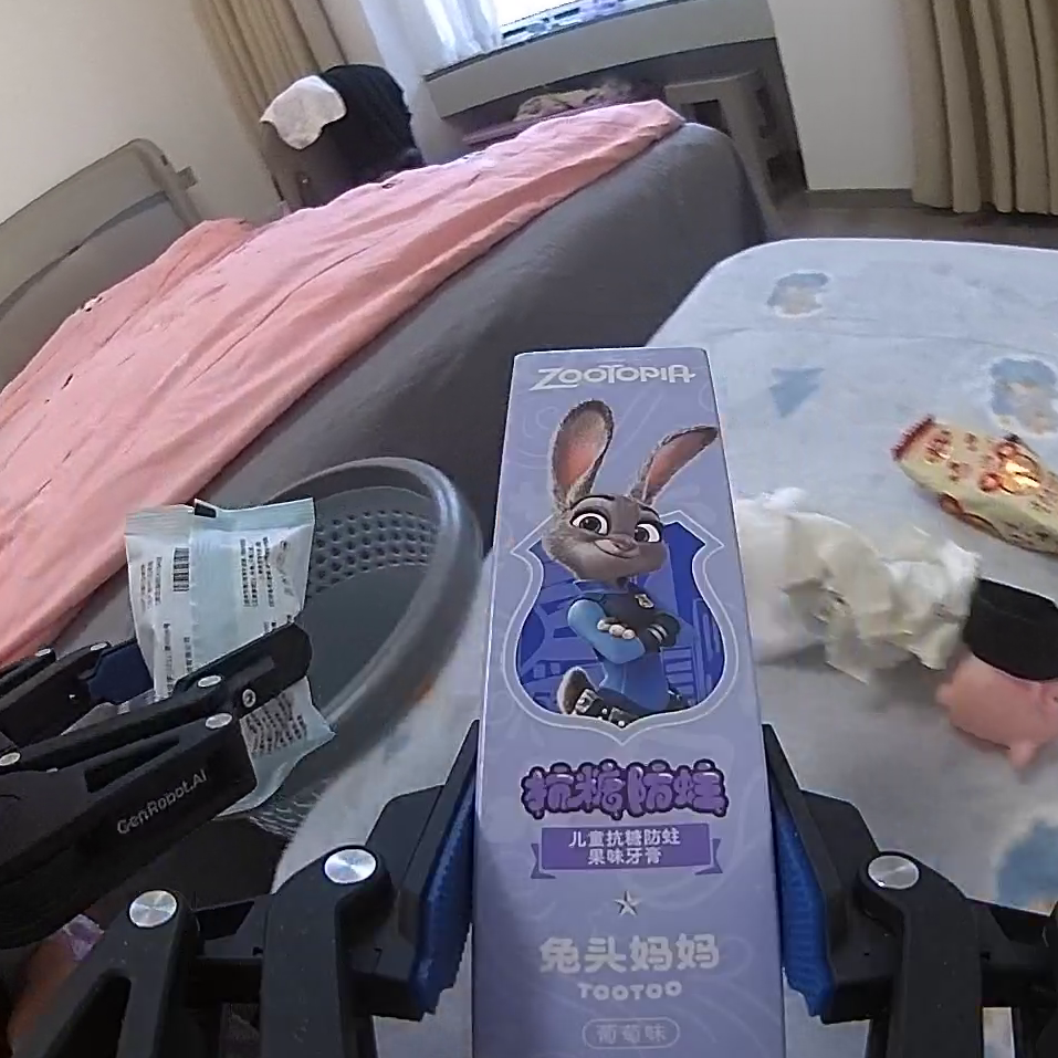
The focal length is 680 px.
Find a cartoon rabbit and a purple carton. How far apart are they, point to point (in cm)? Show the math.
Cartoon rabbit: at (606, 535), depth ≈ 12.0 cm
Purple carton: at (624, 840), depth ≈ 9.3 cm
Offset in the image plane ≈ 4.5 cm
Depth offset = 12.0 - 9.3 = 2.7 cm
Distance = sqrt(offset in the image plane^2 + depth offset^2) = sqrt(4.5^2 + 2.7^2) = 5.2 cm
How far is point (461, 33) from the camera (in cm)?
211.1
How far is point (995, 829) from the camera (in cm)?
19.3
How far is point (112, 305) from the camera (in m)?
1.483
